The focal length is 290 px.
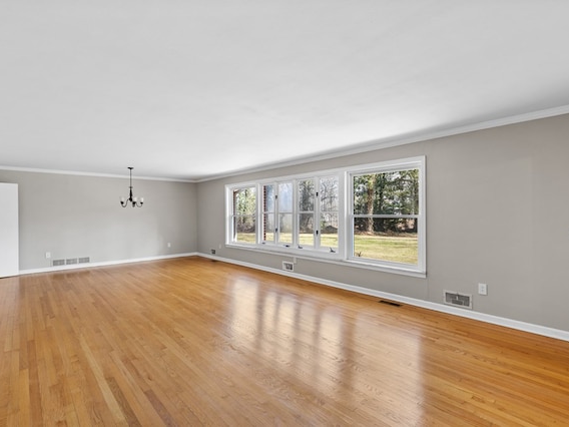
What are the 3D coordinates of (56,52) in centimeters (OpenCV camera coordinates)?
(-153, -108, 196)

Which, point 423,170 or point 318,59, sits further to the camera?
point 423,170

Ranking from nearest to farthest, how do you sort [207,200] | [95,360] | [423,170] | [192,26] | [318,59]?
1. [192,26]
2. [318,59]
3. [95,360]
4. [423,170]
5. [207,200]

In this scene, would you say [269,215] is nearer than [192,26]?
No

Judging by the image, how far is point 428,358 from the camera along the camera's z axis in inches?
106

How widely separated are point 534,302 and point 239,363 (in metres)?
3.28

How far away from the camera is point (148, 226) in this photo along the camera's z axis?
8.45 meters

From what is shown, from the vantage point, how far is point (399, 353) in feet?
9.21

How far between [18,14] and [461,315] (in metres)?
4.93

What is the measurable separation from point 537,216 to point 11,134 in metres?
6.65

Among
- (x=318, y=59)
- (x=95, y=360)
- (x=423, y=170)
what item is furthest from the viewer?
(x=423, y=170)

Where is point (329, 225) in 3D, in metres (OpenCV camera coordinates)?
(0.86, 0.22, 5.58)

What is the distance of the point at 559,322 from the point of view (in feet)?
10.1

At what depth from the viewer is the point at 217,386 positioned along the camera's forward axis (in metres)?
2.30

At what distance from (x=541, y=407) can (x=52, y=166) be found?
28.6 feet

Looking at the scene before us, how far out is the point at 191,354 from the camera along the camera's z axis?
283cm

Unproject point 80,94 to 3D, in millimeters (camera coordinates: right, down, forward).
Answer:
(-1849, -1079, 2655)

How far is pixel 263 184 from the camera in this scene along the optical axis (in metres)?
7.04

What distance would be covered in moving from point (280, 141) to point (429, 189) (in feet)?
7.47

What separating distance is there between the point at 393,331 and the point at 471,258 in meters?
1.44

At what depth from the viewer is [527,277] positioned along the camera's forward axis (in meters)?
3.27

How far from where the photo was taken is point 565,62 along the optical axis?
2129 millimetres

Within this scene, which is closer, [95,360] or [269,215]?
[95,360]
